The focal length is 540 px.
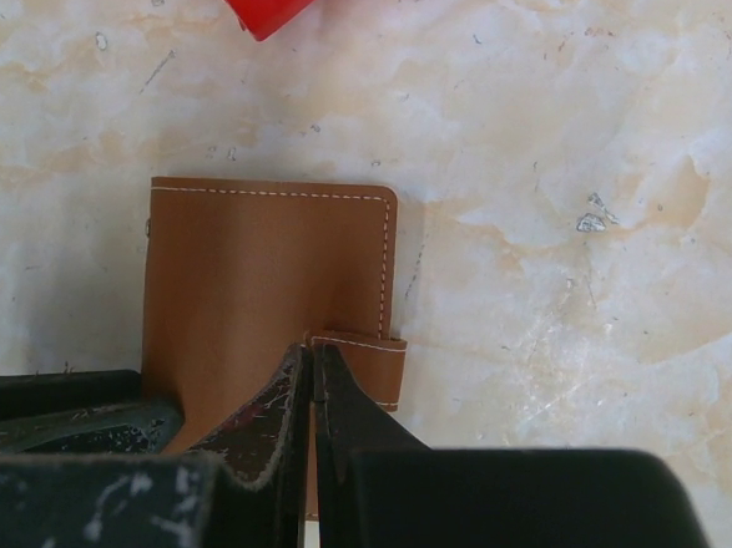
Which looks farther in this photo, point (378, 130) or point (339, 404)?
point (378, 130)

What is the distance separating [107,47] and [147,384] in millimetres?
112

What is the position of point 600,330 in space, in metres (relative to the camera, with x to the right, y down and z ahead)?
(0.072, 0.018, 0.171)

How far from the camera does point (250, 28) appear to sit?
14.0 cm

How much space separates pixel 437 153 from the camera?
169mm

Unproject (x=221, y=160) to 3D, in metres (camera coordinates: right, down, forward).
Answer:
(-0.047, -0.037, 0.173)

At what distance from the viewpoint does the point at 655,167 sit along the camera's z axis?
0.545ft

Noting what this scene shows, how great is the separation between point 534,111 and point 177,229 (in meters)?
0.12

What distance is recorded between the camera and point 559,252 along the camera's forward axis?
17.0 centimetres

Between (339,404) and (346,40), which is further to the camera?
(346,40)

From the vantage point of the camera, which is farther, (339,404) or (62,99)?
(62,99)

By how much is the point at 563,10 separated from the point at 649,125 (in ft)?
0.14

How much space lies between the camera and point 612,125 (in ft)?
0.54

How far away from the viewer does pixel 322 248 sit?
0.16m

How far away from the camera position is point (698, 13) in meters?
0.16

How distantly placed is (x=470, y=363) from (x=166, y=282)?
0.10 meters

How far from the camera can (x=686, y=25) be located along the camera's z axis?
16.2cm

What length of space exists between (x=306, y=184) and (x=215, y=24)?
0.201 feet

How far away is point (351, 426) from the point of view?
8.7 cm

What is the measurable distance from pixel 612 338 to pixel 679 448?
0.04 m

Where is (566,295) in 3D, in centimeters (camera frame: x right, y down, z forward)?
(6.2, 0.7, 17.0)
